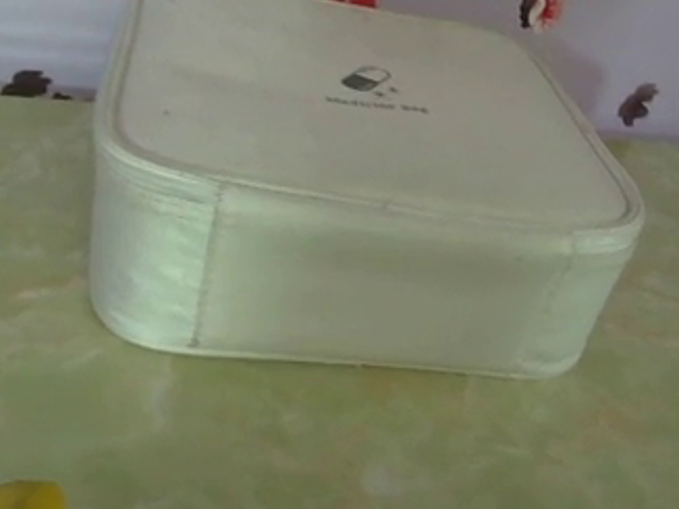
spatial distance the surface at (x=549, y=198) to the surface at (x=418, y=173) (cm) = 6.2
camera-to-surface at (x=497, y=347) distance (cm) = 38.6
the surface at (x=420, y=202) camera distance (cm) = 34.5
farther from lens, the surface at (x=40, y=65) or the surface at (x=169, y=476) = surface at (x=40, y=65)
